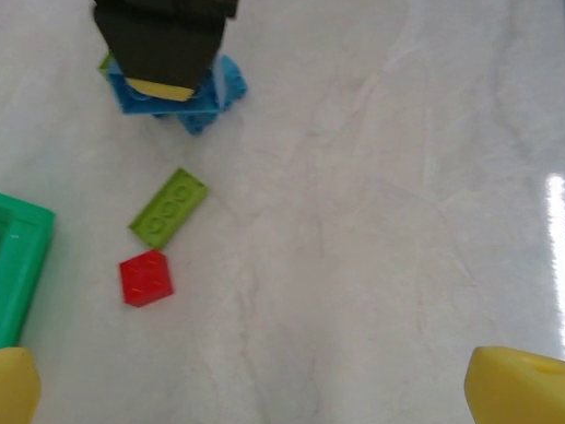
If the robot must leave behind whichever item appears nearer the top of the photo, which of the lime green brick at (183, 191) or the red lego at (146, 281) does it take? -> The red lego
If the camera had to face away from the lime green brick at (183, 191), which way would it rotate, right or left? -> Right
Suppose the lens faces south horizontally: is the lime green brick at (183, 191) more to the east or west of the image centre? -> East
